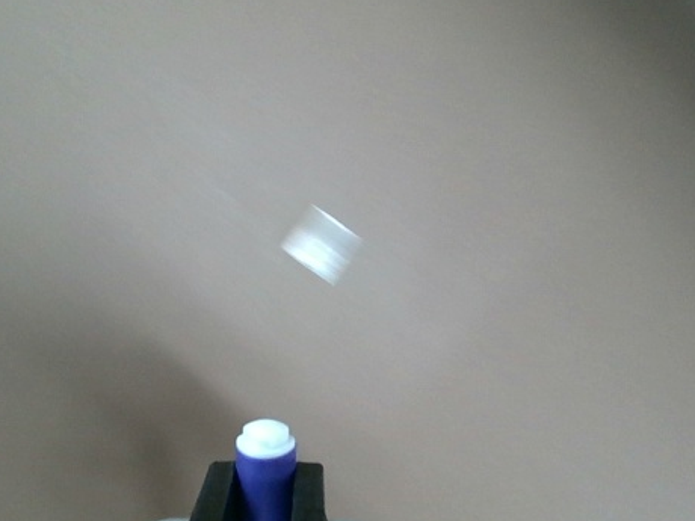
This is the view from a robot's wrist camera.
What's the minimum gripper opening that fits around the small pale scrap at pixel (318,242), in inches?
approximately 1.3 in
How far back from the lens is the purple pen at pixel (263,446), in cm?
approximately 14.9 cm
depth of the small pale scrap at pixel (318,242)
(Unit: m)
approximately 0.309 m
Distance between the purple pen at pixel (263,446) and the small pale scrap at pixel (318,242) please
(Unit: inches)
approximately 6.8 in
